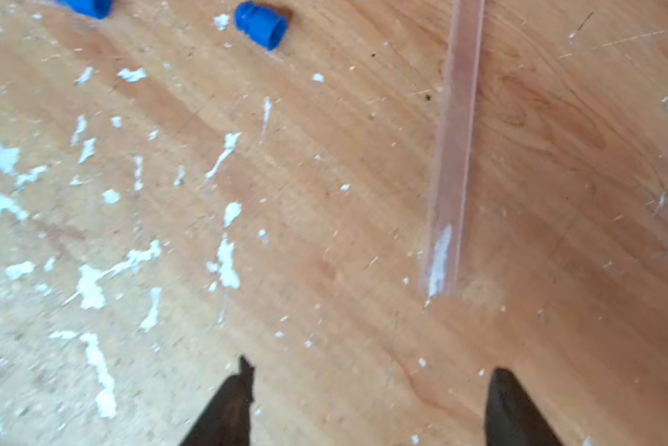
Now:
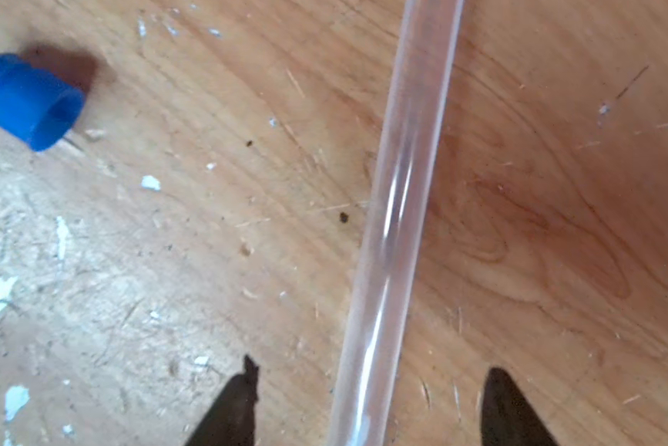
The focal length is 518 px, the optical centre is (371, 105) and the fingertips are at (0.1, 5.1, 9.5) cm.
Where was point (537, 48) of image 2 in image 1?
[529, 3]
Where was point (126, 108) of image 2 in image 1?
[306, 36]
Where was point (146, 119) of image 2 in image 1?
[316, 42]
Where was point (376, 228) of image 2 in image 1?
[447, 104]
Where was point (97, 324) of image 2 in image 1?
[284, 163]
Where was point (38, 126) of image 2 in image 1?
[270, 32]
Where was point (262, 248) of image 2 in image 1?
[381, 116]
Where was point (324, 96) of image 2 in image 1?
[414, 29]
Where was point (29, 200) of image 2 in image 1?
[250, 87]
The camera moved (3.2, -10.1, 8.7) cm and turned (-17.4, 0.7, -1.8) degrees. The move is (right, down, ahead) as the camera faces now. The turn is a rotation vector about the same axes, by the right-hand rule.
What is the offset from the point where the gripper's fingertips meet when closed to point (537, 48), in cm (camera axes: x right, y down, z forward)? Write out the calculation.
Same point in image 1: (529, 3)
Lens distortion: small
Corrected for the turn = (529, 3) rotated by (17.4, -0.7, 1.8) degrees = (546, -170)
Parallax in y = -170 - 48 = -218 px
Pixels from centre = -170 - 105 = -275 px
Depth = (focal length * move down - pixels from centre * move ahead) / parallax = (518 * (-10.1) - (-275) * 8.7) / (-218) = (-5231.8 - (-2392.5)) / (-218) = -2839.3 / (-218) = 13.0 cm
Right of the camera = (x - centre x) * depth / focal length = (537 - 371) * 13.0 / 518 = 4.2 cm
Down from the camera = (y - centre y) * depth / focal length = (48 - 105) * 13.0 / 518 = -1.4 cm
Offset = (right, down, depth) - fingertips = (4.2, -1.4, 13.0) - (0.1, 5.1, 9.5) = (4.1, -6.5, 3.5) cm
Between the fingers? no
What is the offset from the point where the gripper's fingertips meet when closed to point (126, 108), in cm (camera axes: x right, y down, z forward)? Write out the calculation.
Same point in image 1: (306, 36)
Lens distortion: small
Corrected for the turn = (306, 36) rotated by (17.4, -0.7, 1.8) degrees = (298, -139)
Parallax in y = -139 - 108 = -247 px
Pixels from centre = -139 - 105 = -244 px
Depth = (focal length * move down - pixels from centre * move ahead) / parallax = (518 * (-10.1) - (-244) * 8.7) / (-247) = (-5231.8 - (-2122.8)) / (-247) = -3109 / (-247) = 12.6 cm
Right of the camera = (x - centre x) * depth / focal length = (126 - 371) * 12.6 / 518 = -6.0 cm
Down from the camera = (y - centre y) * depth / focal length = (108 - 105) * 12.6 / 518 = 0.1 cm
Offset = (right, down, depth) - fingertips = (-6.0, 0.1, 12.6) - (0.1, 5.1, 9.5) = (-6.1, -5.0, 3.1) cm
Between the fingers? no
